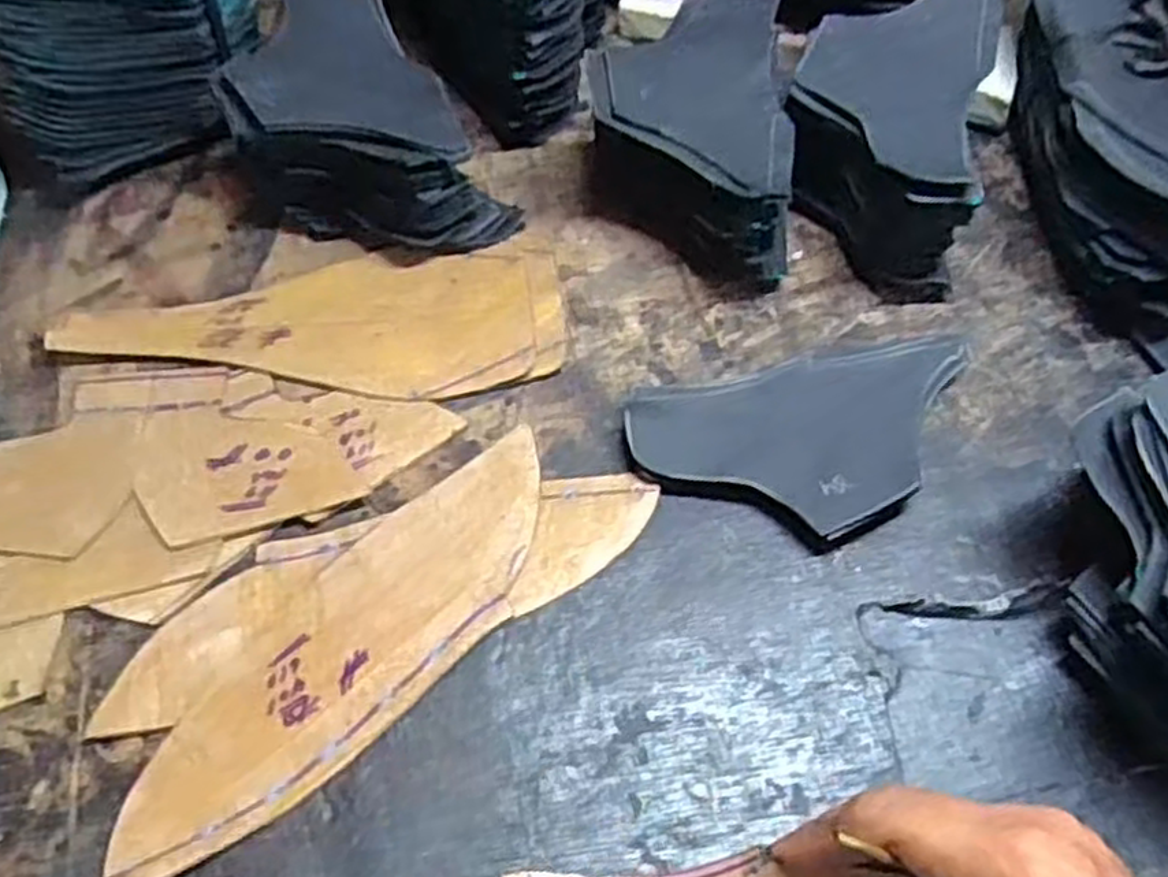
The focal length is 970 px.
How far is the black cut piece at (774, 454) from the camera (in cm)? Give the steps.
Endpoints: (622, 441), (964, 367)
Actual size ≈ 14.5 cm
Size in pixels = sqrt((964 - 622)^2 + (441 - 367)^2) = 350 px
Distance from the camera = focal length * actual size / size in pixels = 970 * 14.5 / 350 = 40.2 cm
